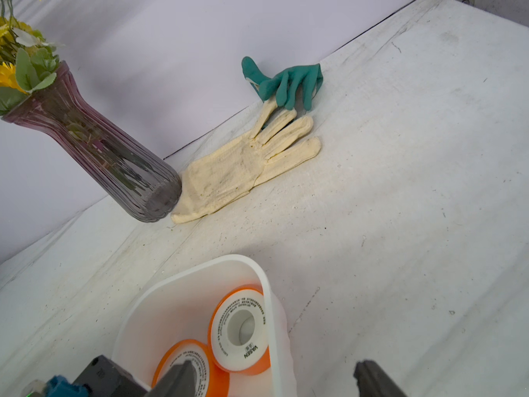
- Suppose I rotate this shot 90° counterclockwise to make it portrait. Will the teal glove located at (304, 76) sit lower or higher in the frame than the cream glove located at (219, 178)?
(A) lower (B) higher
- B
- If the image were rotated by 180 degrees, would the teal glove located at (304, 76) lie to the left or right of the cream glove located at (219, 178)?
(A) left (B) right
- A
